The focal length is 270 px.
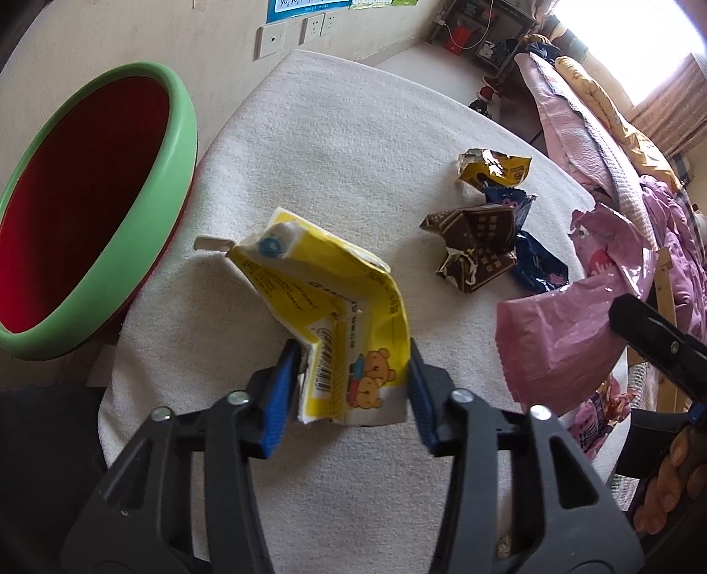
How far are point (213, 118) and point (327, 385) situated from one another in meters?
0.607

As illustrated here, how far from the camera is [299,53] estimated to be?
0.234 m

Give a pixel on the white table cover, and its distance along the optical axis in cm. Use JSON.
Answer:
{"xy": [345, 146], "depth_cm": 19.0}

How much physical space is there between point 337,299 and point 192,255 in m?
0.085

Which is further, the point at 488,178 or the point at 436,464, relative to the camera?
the point at 488,178

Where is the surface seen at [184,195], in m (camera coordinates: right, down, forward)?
(-0.098, -0.048, 0.133)

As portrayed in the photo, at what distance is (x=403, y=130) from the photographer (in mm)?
218

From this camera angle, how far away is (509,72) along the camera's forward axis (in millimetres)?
1334

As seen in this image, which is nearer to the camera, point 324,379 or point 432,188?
point 324,379

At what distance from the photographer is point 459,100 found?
3.843 feet

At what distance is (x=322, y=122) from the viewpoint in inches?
7.64

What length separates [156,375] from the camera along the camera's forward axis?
103 millimetres

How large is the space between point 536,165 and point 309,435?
1.277 feet

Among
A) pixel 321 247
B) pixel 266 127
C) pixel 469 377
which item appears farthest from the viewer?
pixel 266 127

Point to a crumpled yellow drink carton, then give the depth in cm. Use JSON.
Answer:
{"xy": [336, 318], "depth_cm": 11.5}

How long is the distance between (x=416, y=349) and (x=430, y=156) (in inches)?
7.00

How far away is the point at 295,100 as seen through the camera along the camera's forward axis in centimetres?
19.9

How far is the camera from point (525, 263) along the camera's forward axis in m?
0.182

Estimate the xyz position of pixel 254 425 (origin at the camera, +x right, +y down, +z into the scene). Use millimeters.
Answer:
(-29, 44, 69)

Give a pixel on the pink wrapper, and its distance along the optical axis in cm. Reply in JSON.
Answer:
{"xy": [570, 340], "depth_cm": 9.1}
